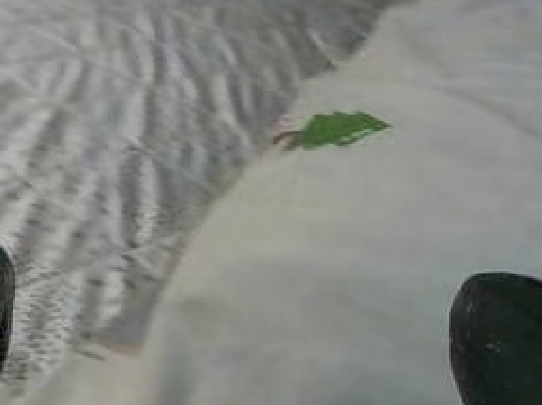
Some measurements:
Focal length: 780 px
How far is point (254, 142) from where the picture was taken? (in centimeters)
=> 60.2 cm
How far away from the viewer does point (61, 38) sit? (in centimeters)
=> 73.3 cm
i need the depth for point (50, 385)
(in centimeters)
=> 32.5 cm
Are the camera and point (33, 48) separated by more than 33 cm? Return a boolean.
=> true
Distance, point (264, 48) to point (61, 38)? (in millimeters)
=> 209 mm
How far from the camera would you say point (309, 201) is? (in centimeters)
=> 31.2 cm
